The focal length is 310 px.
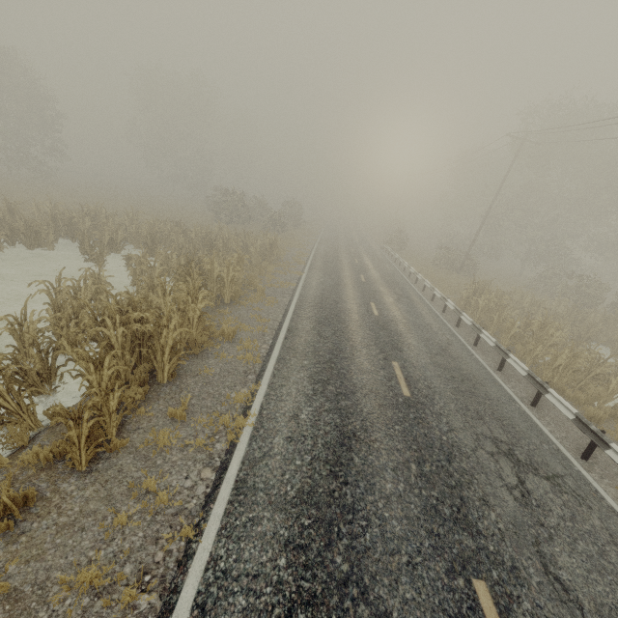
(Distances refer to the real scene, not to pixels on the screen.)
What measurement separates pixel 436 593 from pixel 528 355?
10.5 metres

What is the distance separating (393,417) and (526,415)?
423 cm

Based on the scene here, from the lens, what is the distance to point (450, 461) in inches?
240

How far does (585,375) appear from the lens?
11039mm

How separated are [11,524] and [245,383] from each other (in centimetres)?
442

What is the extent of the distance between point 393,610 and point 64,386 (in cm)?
810

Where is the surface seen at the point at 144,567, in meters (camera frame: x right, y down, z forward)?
(-2.02, 3.17, 3.80)

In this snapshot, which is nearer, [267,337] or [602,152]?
[267,337]

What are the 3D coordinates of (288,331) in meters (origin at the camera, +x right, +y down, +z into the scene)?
(-0.70, 0.77, 10.49)

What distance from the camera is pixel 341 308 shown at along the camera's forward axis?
44.2 feet

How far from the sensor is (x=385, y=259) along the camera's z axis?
29672 millimetres

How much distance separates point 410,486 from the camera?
17.5ft

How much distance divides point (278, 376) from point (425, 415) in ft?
12.0

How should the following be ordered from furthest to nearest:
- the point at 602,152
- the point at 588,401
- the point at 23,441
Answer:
1. the point at 602,152
2. the point at 588,401
3. the point at 23,441

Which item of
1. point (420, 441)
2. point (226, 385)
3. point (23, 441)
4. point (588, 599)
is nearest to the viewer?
point (588, 599)

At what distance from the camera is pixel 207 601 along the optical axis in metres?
3.48

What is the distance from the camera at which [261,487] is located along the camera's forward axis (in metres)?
4.90

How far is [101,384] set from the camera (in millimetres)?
5508

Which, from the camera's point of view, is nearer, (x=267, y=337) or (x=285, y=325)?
(x=267, y=337)

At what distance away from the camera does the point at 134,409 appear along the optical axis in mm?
6168

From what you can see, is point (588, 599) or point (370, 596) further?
point (588, 599)
